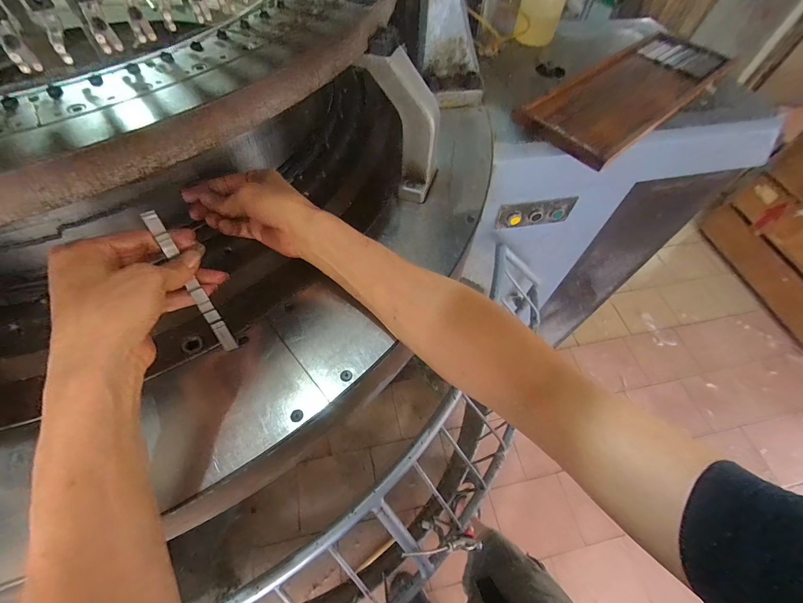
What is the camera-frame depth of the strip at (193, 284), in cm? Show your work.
Opposite edges: (146, 212), (233, 350)
True size across the view: about 14.7 cm
Apparent size = sqrt((233 - 146)^2 + (350 - 212)^2) = 163 px
Focal length: about 340 px
Depth = focal length * true size / apparent size = 340 * 14.7 / 163 = 30.7 cm
